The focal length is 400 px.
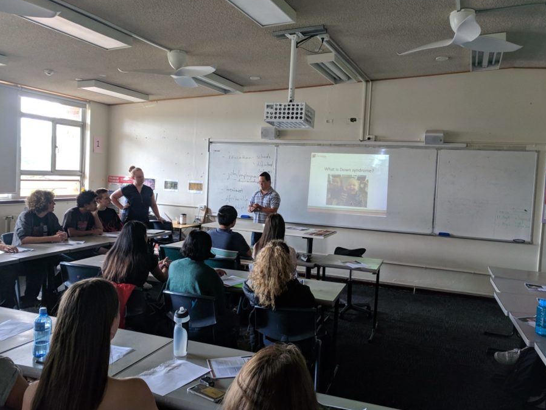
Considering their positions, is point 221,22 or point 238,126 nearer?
point 221,22

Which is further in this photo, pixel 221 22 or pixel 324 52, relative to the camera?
pixel 324 52

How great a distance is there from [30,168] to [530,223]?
7.65m

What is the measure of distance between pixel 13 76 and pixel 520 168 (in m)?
7.21

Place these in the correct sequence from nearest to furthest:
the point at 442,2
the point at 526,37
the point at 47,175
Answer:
the point at 442,2
the point at 526,37
the point at 47,175

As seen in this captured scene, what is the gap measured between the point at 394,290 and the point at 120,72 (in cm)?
495

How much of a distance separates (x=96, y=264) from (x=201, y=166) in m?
3.71

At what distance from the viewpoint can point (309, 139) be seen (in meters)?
6.23

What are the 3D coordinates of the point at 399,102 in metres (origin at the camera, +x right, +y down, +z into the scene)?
(1.80, -1.47, 5.73)

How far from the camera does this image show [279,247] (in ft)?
8.55

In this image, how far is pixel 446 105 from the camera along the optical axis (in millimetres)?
5496

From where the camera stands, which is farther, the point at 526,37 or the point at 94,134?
the point at 94,134

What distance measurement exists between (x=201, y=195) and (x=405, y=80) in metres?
3.81

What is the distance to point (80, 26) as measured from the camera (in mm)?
3560

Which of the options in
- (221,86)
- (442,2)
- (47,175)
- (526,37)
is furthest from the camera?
(47,175)

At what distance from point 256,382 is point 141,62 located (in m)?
4.96

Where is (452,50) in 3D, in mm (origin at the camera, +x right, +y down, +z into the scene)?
(2003, -1726, 4455)

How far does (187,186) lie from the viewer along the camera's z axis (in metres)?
7.25

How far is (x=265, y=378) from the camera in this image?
0.92 m

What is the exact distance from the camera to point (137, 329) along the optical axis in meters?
2.83

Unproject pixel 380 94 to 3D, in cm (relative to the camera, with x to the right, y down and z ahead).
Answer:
(156, -161, 582)

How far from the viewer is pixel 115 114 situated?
786cm

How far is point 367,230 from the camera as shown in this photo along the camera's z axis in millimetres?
5980
